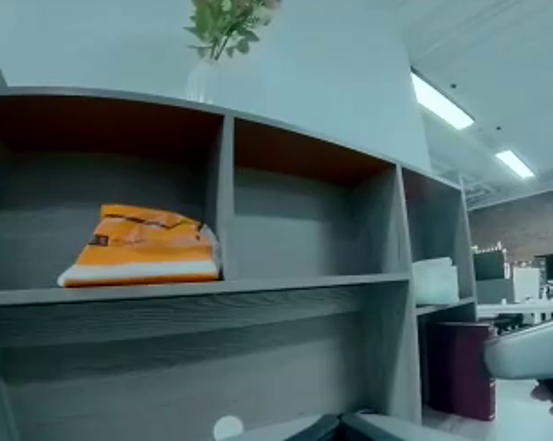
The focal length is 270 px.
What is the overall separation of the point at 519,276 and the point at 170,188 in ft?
7.922

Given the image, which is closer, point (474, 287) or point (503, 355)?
point (503, 355)

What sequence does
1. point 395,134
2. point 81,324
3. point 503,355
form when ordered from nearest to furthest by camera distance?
point 503,355 < point 81,324 < point 395,134

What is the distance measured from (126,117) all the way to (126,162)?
94 millimetres

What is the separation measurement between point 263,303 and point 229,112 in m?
0.283

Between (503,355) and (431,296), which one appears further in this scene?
(431,296)

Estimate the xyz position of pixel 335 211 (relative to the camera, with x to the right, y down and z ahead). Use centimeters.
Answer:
(12.1, -2.1, 55.8)

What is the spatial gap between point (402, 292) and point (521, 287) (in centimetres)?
207.5

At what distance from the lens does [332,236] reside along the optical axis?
54.0 centimetres

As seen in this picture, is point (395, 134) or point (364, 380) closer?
point (364, 380)

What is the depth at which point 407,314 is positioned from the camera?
0.413 m

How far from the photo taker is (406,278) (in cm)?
42.0

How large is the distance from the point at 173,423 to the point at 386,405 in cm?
39.0

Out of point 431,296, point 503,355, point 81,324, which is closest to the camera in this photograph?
point 503,355

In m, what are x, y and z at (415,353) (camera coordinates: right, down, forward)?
(0.237, 0.225, 0.388)

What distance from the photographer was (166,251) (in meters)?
0.283

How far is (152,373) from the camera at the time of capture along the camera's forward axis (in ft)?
1.103

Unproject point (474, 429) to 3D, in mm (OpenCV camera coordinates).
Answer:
(398, 413, 351)

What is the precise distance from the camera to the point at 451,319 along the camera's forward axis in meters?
0.538

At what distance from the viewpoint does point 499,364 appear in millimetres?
102

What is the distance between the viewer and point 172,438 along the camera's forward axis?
0.316m

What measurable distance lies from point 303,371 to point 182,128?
16.92 inches

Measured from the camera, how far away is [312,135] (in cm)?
40.1
